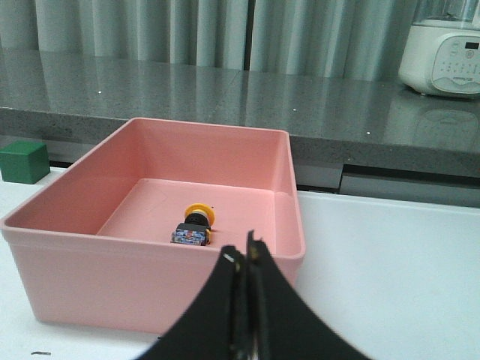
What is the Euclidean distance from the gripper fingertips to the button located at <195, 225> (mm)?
~318 mm
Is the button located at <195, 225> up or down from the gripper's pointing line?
Down
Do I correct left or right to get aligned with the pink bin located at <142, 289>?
Left
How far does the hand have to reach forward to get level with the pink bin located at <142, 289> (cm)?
~15.0 cm
